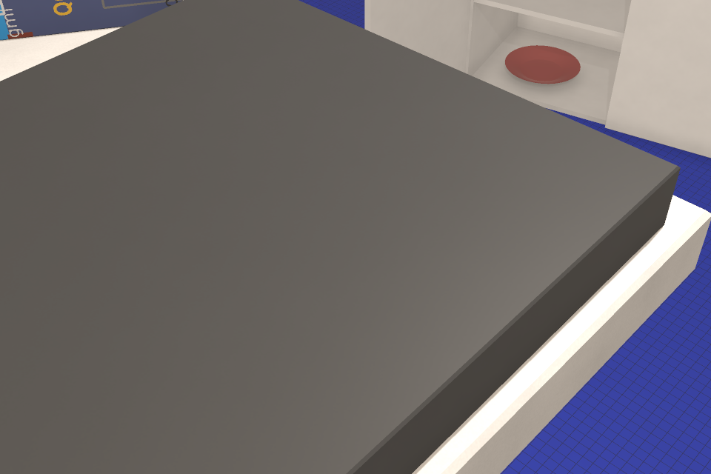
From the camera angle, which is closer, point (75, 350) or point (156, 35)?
point (75, 350)

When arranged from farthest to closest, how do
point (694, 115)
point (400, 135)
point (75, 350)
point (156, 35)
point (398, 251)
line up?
point (694, 115) → point (156, 35) → point (400, 135) → point (398, 251) → point (75, 350)

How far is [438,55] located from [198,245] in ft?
5.682

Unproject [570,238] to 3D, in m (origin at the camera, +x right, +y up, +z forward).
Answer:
(0.063, -0.001, 0.264)

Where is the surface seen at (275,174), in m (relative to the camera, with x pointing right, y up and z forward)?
(-0.026, 0.020, 0.289)

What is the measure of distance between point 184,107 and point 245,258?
0.277 feet

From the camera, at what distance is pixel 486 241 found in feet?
0.864

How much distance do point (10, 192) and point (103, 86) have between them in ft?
0.212

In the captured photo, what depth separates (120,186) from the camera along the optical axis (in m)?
0.285

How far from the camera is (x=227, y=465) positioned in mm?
206

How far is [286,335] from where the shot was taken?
23.6 centimetres

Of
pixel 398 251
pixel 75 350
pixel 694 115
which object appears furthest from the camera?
pixel 694 115

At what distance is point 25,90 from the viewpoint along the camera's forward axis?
328 millimetres

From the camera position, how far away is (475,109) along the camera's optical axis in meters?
0.316

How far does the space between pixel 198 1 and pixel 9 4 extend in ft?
0.293

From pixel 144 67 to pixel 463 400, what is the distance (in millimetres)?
184

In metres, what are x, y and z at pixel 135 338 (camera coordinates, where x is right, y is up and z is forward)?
(-0.058, -0.027, 0.236)

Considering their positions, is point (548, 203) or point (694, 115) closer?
point (548, 203)

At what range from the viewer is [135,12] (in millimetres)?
413

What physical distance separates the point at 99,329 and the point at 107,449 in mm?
39

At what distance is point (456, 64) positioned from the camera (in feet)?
6.591

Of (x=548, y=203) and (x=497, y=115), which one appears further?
(x=497, y=115)

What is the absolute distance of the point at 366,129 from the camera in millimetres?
307
